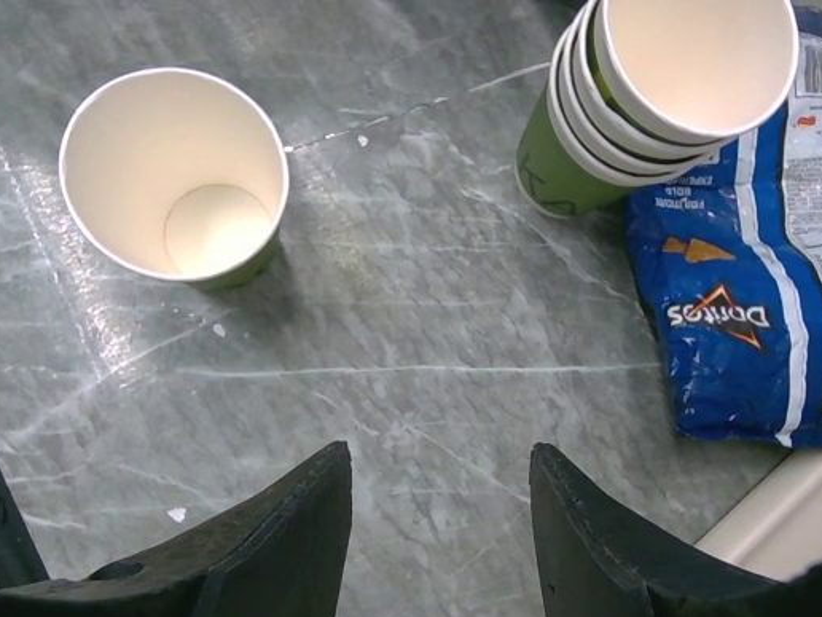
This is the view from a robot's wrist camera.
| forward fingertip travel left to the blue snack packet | 24 cm. |
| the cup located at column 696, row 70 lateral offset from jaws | 10 cm to the right. |
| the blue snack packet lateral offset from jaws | 18 cm to the right. |
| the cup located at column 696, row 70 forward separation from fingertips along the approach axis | 17 cm. |
